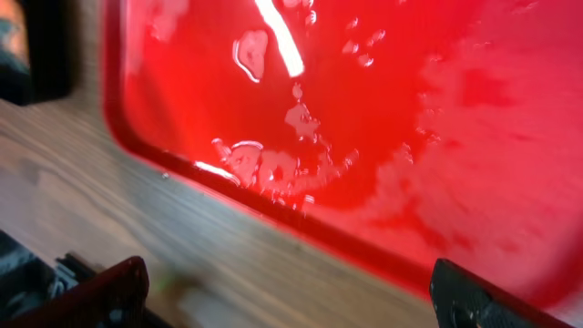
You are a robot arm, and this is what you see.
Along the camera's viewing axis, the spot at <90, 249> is 41 centimetres out.
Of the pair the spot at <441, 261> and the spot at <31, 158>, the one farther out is the spot at <31, 158>.
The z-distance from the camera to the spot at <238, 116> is 25 centimetres.
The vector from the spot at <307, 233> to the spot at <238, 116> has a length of 11 centimetres.
